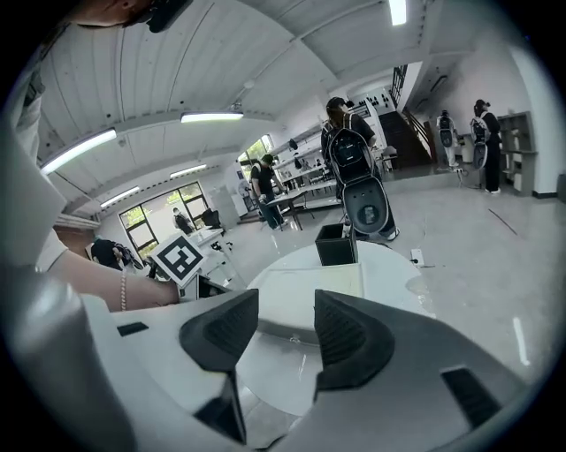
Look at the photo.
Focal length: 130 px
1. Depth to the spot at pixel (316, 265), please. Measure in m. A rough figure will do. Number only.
0.4
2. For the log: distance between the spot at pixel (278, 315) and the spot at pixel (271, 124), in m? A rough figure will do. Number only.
4.2
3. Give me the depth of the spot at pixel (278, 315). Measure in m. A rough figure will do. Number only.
0.2
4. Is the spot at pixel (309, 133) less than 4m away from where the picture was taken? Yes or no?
yes
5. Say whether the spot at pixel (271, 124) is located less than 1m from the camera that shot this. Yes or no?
no
